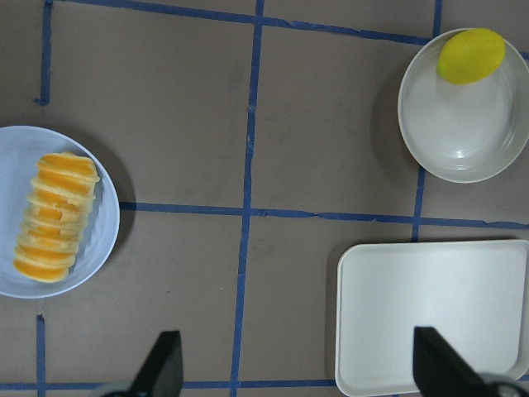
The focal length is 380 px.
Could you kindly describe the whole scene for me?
This is a view looking down on a grey-brown surface divided by a grid of blue tape. A plate with a ridged yellow-orange item sits on the left, a white bowl holding a smooth yellow object is at the upper right, and an empty white rectangular tray is at the lower right. Two dark, blurry gripper fingers reach in from the bottom edge.
Test item: indicate whether the bread at (56,217) is located left or right of the gripper.
left
What's the along-axis gap between the gripper tips and the bread at (56,217)? Use cm. Digits only.
26.5
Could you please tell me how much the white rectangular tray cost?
I can't tell what the tray cost from this photo.
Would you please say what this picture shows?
The picture shows a grey-brown surface marked with blue tape lines, holding a plate with a ridged yellow-orange food-like item, a white bowl with a rounded yellow object in it, and an empty white tray.
